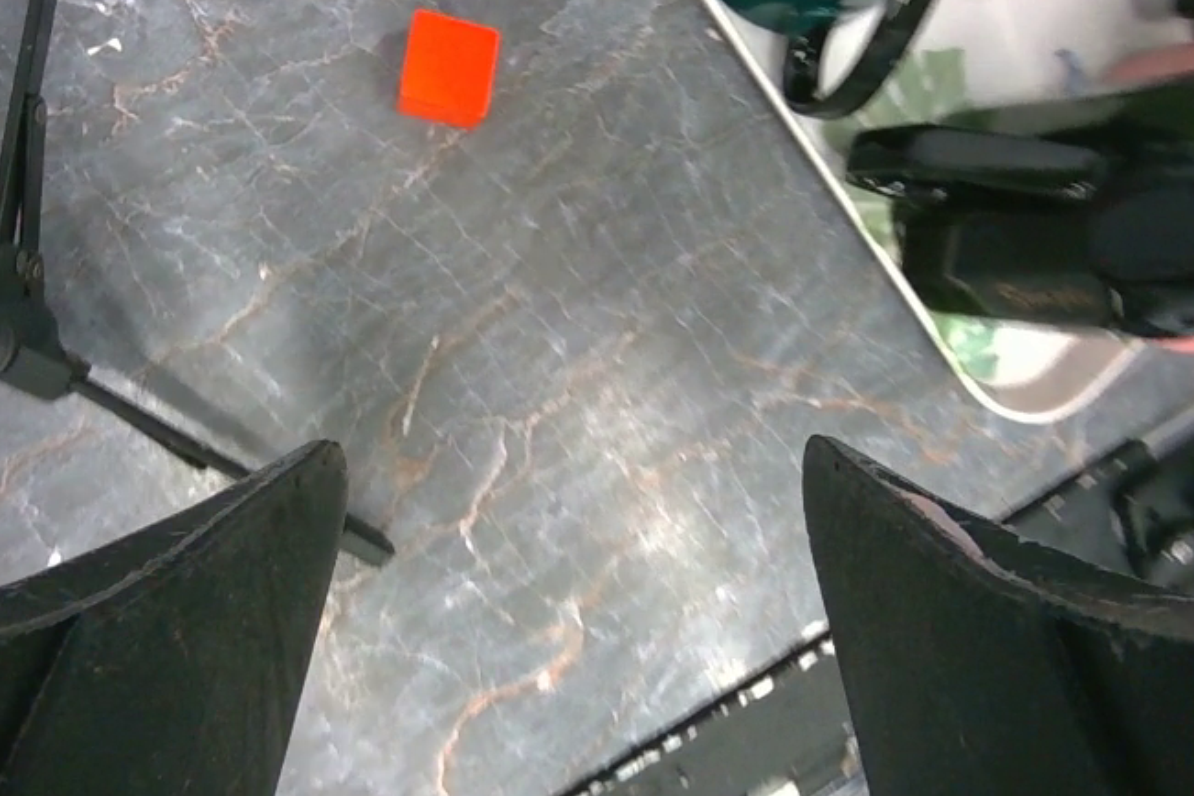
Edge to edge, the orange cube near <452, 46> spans 2.5 cm.
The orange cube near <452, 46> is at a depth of 22.5 cm.
